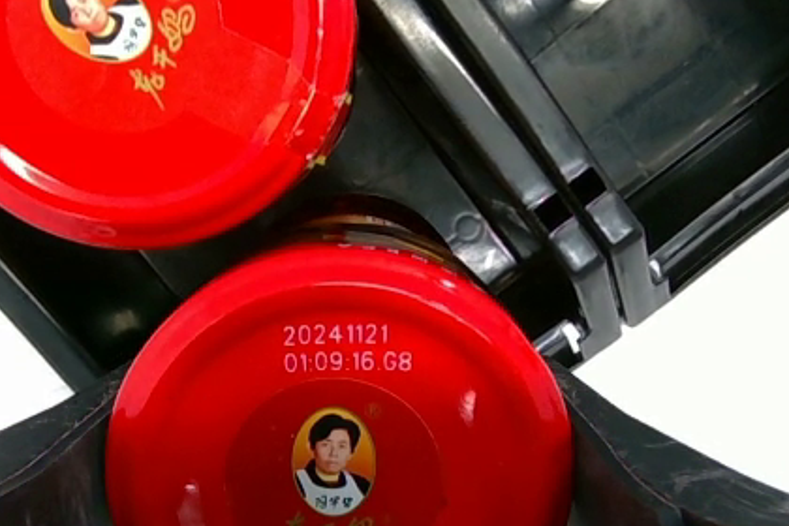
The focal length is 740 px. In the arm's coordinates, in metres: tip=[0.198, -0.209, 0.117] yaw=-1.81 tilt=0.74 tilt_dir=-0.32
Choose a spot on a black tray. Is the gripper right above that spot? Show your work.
Black tray: pixel (767, 149)
Going straight down, the gripper lands at: (350, 370)
Gap right in the image ≈ 0.123 m
Gap up in the image ≈ 0.049 m
Image right, in the arm's axes = (cos(yaw), sin(yaw)) = (cos(-1.81), sin(-1.81)) = (-0.237, -0.972)
Image up, in the arm's axes = (-sin(yaw), cos(yaw)) = (0.972, -0.237)
Move = gap right × image right + gap up × image up = 0.123 × (-0.237, -0.972) + 0.049 × (0.972, -0.237) = (0.018, -0.131) m
Target = tip + move = (0.198, -0.209) + (0.018, -0.131) = (0.216, -0.340) m
Length of the move = √(0.018² + (-0.131)²) = 0.132 m
Lined up (within 0.02 m)? 0.132 ≥ 0.02, so no
